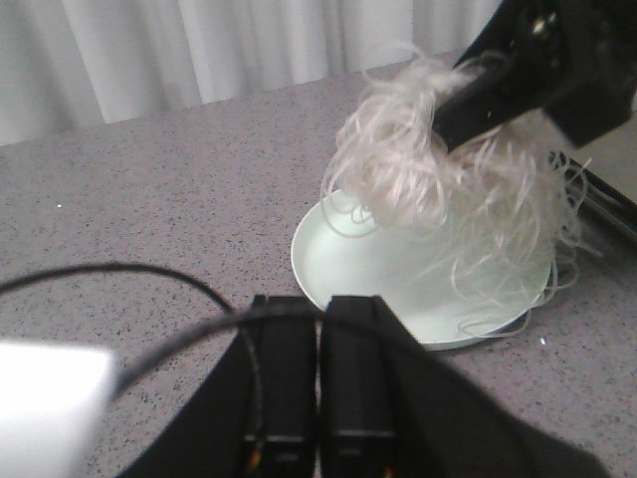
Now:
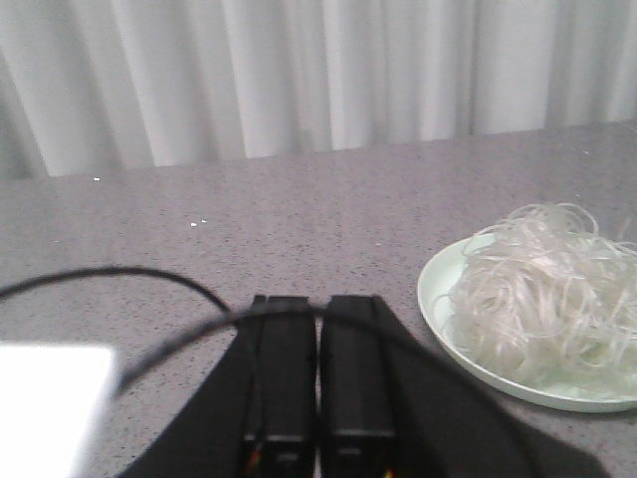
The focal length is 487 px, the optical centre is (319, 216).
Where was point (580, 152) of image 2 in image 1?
hidden
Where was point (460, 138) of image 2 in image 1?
[334, 77]
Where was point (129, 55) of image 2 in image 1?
out of view
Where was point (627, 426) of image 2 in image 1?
[487, 354]
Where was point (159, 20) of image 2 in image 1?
out of view
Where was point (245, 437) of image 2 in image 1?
on the gripper
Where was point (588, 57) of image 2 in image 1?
out of view
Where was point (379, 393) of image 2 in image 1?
on the gripper
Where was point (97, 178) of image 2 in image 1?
out of view
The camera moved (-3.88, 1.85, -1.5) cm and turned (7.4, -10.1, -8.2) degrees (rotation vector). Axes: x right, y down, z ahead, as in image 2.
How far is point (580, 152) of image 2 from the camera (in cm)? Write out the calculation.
Match in image 1: hidden, so can't triangulate
Depth by eye ≈ 61.3 cm
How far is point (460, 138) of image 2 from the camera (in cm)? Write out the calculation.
Match in image 1: (334, 77)
Lens distortion: small
Without the rotation = (334, 77) rotated by (-7.4, 10.1, 8.2) degrees = (435, 150)
Disparity in x = 435 − 460 = -25 px
Pixels from centre = 435 − 319 = 116 px
Depth = (focal length × move right − pixels from centre × move ahead) ÷ disparity = (487 × (-3.88) − 116 × (-1.5)) ÷ (-25) = (-1889.56 − (-174)) ÷ (-25) = -1715.56 ÷ (-25) = 68.6 cm
